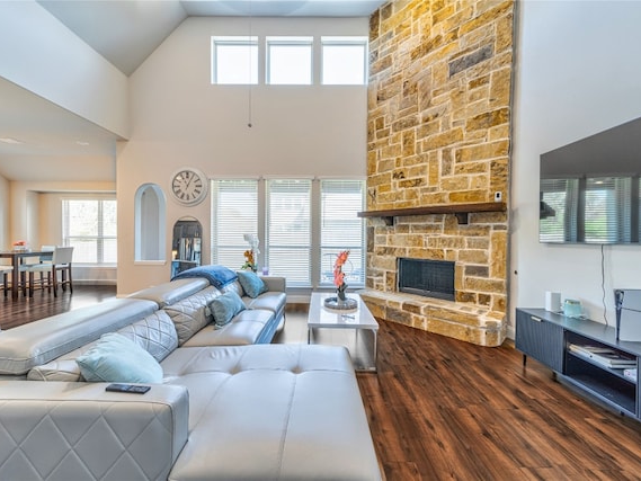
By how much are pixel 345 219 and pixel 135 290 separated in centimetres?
388

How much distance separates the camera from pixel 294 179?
530 centimetres

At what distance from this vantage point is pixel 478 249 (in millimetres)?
3782

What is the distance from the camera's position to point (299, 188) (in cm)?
536

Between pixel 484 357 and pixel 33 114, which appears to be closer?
pixel 484 357

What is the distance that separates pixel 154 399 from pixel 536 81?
4263 millimetres

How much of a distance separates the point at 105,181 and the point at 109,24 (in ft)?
11.9

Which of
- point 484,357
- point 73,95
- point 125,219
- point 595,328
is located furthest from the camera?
point 125,219

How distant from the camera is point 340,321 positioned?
2.74 meters

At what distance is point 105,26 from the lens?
4.14 m

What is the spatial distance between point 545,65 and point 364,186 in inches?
109

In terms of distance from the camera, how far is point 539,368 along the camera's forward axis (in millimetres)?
2862

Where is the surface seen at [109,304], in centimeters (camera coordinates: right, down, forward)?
(-134, 41, 192)

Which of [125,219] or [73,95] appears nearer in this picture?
[73,95]

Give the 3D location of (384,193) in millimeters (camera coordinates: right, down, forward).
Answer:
(1012, -748, 4865)

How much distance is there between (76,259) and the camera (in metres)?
7.01

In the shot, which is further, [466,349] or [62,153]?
[62,153]

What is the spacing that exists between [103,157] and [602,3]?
7.72 meters

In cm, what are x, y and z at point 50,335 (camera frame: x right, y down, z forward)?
(-122, 43, 136)

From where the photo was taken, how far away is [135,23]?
14.5 feet

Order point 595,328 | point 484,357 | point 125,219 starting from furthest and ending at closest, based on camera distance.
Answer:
1. point 125,219
2. point 484,357
3. point 595,328

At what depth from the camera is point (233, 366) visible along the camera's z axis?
1836 millimetres

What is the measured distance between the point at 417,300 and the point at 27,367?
12.8ft
